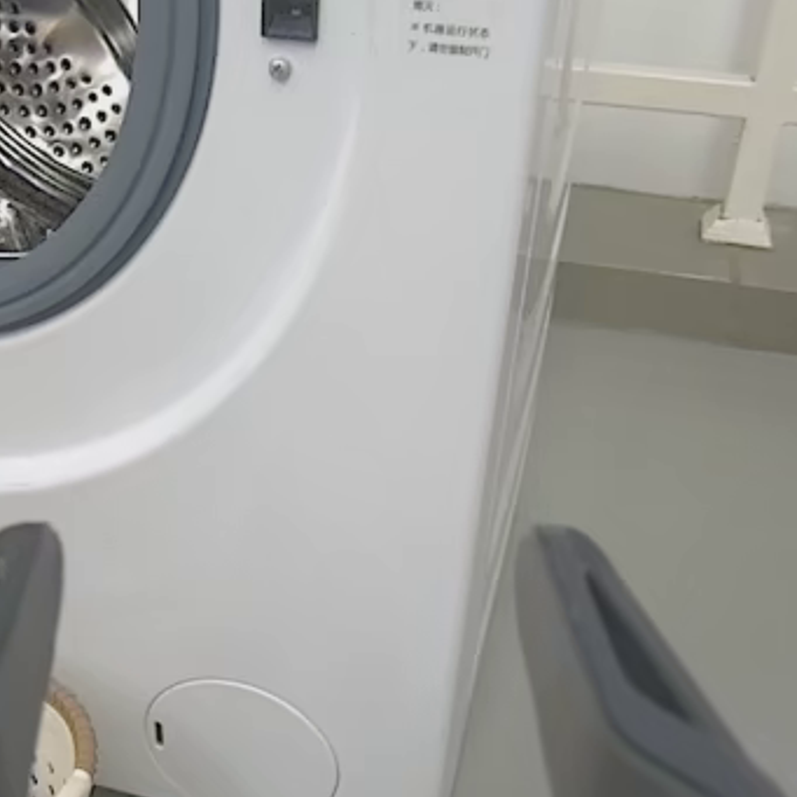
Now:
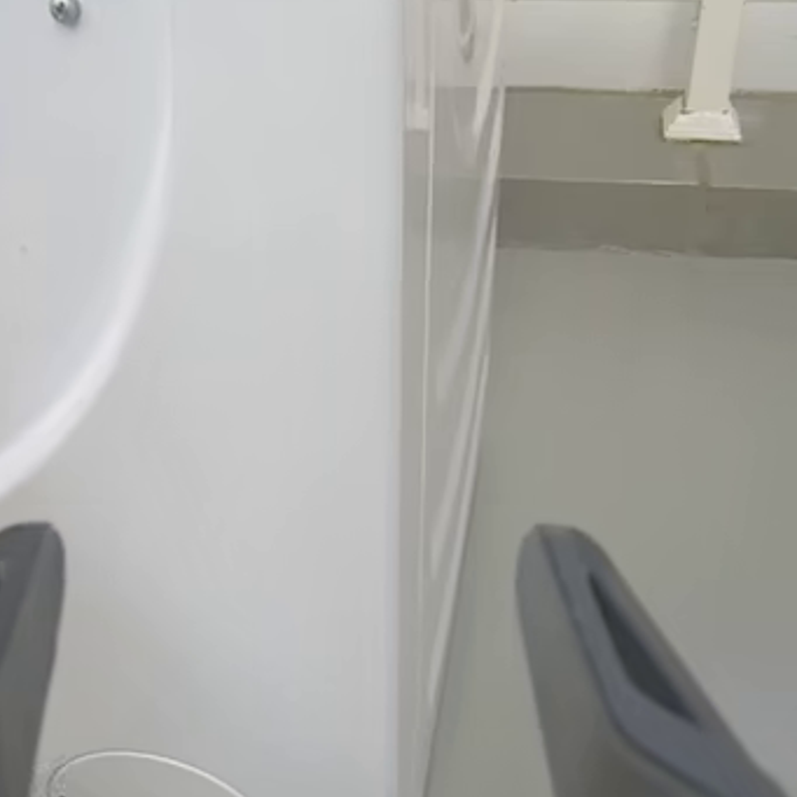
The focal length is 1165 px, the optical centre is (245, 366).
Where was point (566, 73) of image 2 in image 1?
[620, 175]
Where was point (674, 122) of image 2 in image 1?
[711, 226]
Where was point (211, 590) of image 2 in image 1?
[319, 539]
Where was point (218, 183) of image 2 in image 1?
[379, 209]
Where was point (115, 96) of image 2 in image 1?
[305, 138]
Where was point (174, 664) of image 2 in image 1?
[276, 604]
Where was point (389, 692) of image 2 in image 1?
[453, 639]
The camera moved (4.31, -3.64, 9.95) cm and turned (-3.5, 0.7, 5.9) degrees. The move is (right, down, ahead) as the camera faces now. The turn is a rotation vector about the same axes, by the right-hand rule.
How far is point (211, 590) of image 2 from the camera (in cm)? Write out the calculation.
In image 1: (319, 539)
Lens distortion: small
With the camera's turn undone = (319, 539) rotated by (3.5, -0.7, -5.9) degrees = (318, 459)
Disparity in y = 459 - 590 = -131 px
Pixels from centre = 459 - 366 = 93 px
Depth = (focal length * move down - pixels from centre * move ahead) / disparity = (1165 * (-3.64) - 93 * 9.95) / (-131) = (-4240.6 - 925.35) / (-131) = -5165.95 / (-131) = 39.4 cm
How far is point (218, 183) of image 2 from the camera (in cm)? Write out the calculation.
In image 1: (379, 209)
Lens distortion: small
With the camera's turn undone = (379, 209) rotated by (3.5, -0.7, -5.9) degrees = (345, 124)
Disparity in x = 345 - 218 = 127 px
Pixels from centre = 345 - 245 = 100 px
Depth = (focal length * move right - pixels from centre * move ahead) / disparity = (1165 * 4.31 - 100 * 9.95) / 127 = (5021.15 - 995) / 127 = 4026.15 / 127 = 31.7 cm
